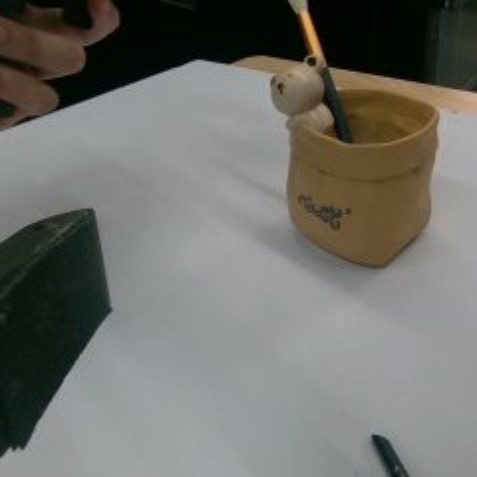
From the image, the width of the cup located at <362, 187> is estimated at 7.7 centimeters.
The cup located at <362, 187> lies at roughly 21.1 centimeters from the camera.
